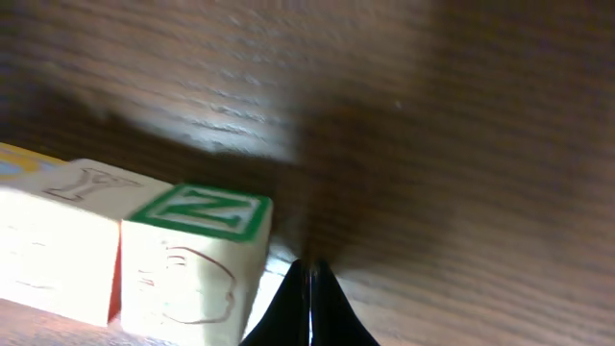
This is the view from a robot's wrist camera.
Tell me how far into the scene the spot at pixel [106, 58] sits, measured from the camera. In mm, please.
It's about 86 mm away.
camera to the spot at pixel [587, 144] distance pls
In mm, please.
Somewhere near 84 mm.
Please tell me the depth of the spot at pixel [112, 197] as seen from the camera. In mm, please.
The camera is 77 mm from the spot at pixel [112, 197].
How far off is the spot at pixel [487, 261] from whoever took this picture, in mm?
Approximately 94 mm.
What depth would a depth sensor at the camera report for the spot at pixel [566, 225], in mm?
90 mm.
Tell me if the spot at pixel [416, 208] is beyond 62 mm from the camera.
yes
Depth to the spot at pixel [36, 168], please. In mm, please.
I'd estimate 82 mm.
